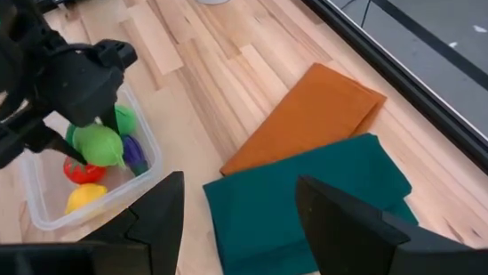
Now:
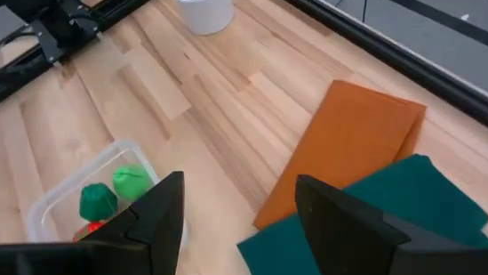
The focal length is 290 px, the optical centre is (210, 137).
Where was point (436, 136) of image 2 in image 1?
[388, 122]
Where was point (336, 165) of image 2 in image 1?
[300, 133]
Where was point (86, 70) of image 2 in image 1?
[89, 17]
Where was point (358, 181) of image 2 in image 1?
[315, 148]
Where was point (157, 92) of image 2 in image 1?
[154, 47]
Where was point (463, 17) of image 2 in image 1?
[451, 44]
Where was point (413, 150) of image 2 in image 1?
[367, 130]
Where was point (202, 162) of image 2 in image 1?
[184, 114]
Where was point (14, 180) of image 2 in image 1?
hidden
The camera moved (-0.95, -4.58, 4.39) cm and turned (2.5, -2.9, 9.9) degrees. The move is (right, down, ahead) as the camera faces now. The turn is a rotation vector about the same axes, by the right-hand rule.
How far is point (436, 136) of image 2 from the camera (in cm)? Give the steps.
Same point in image 1: (388, 122)
Lens distortion: small
Without the rotation = (388, 122) rotated by (-2.5, 2.9, -9.9) degrees = (404, 102)
Shift in y = 102 - 136 = -34 px
Pixels from centre = 102 - 137 = -35 px
Depth = (focal length * move down - pixels from centre * move ahead) / shift = (290 * (-4.58) - (-35) * 4.39) / (-34) = (-1328.2 - (-153.65)) / (-34) = -1174.55 / (-34) = 34.5 cm
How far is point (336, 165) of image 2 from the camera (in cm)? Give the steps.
Same point in image 1: (300, 133)
Lens distortion: small
Without the rotation = (300, 133) rotated by (-2.5, 2.9, -9.9) degrees = (315, 129)
Shift in y = 129 - 165 = -36 px
Pixels from centre = 129 - 137 = -8 px
Depth = (focal length * move down - pixels from centre * move ahead) / shift = (290 * (-4.58) - (-8) * 4.39) / (-36) = (-1328.2 - (-35.12)) / (-36) = -1293.08 / (-36) = 35.9 cm
